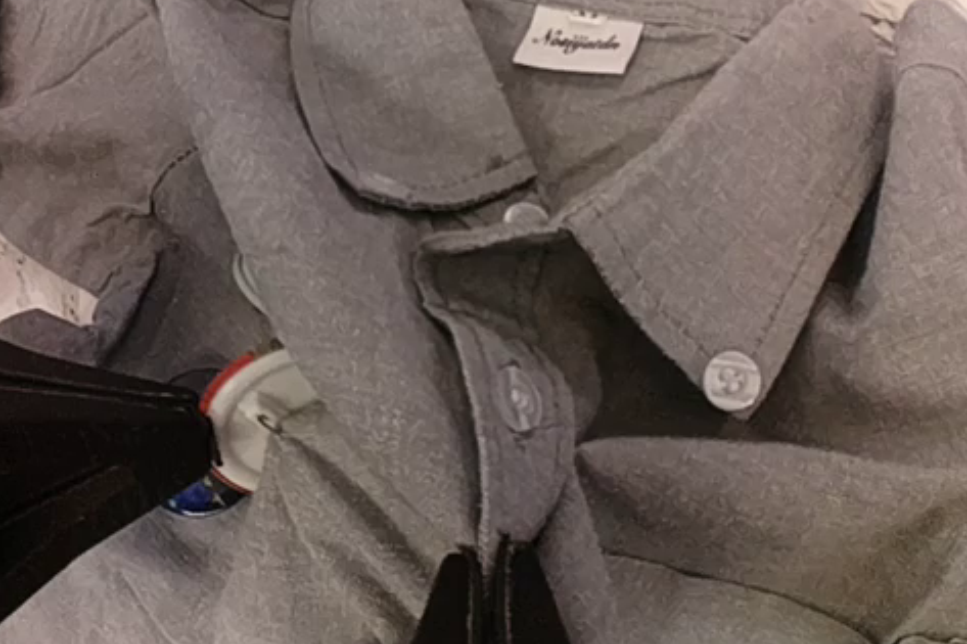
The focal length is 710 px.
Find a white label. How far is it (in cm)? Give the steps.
Location: (567, 39)
Opposite edges: (526, 36), (634, 47)
Apparent span = √((634 - 526)² + (47 - 36)²) = 109 px
Real span ≈ 3.1 cm
Depth = focal length × real span / apparent span = 710 × 3.1 / 109 = 20.2 cm
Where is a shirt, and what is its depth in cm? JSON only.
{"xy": [743, 322], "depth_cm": 13.2}
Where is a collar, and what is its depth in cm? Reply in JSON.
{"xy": [716, 234], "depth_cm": 13.6}
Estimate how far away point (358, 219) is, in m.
0.14
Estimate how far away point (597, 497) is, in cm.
13.3
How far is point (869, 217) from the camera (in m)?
0.15
